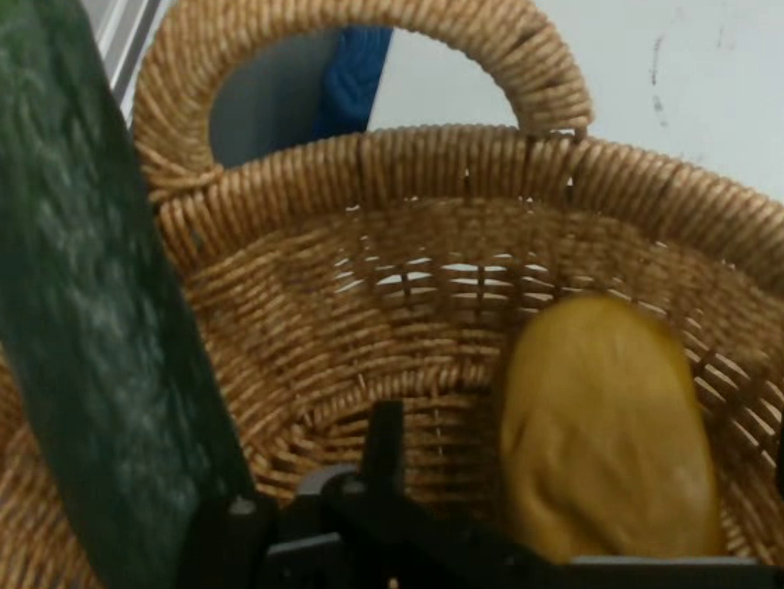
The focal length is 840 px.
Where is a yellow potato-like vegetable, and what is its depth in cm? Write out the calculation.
Location: (607, 429)
Edges: (499, 441), (701, 420)
Apparent span = √((701 − 499)² + (441 − 420)²) = 203 px
Physical span ≈ 4.4 cm
Depth = focal length × physical span ÷ apparent span = 840 × 4.4 ÷ 203 = 18.2 cm
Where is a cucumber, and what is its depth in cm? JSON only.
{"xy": [85, 359], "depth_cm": 16.6}
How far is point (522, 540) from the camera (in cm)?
18.3
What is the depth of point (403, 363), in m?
0.255
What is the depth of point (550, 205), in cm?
21.3
